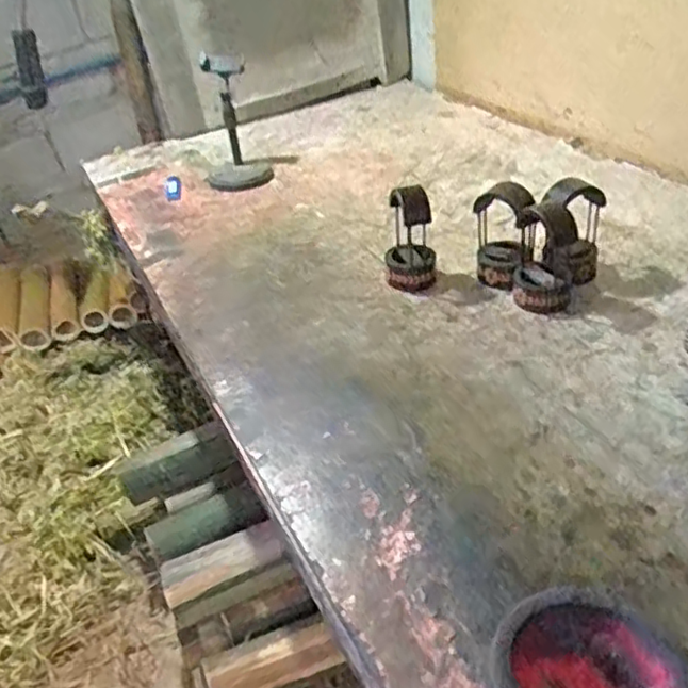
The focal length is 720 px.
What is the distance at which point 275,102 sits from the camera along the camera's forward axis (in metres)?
1.472

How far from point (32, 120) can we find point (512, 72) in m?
1.252

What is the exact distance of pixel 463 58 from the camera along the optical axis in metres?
1.445

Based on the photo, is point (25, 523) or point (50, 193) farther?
point (50, 193)

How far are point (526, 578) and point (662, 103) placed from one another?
2.662 ft

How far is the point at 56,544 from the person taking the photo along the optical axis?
1231 millimetres

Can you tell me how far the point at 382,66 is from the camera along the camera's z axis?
1.597 meters

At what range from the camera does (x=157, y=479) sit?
115.9cm

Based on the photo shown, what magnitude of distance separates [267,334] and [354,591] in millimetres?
369

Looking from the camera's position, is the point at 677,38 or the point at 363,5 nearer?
the point at 677,38

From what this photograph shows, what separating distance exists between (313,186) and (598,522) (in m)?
0.767

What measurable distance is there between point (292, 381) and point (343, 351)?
2.80 inches

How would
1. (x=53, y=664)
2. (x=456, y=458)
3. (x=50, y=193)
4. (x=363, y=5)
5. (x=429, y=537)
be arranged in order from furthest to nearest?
(x=50, y=193)
(x=363, y=5)
(x=53, y=664)
(x=456, y=458)
(x=429, y=537)

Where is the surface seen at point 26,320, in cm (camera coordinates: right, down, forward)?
(-82.1, -6.2, 184.7)

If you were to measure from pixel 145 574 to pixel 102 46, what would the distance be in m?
1.399

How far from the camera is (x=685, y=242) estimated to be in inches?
35.90

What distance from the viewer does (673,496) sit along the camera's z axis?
23.37 inches

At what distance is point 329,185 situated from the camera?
3.885 ft

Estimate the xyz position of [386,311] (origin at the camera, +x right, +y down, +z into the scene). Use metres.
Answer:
(0.051, -0.039, 0.863)

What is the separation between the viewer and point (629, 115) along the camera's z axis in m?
1.116

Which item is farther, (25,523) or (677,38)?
(25,523)

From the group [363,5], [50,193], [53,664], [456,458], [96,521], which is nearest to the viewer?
[456,458]

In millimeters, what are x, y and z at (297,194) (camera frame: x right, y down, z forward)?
(-75, -241, 1154)
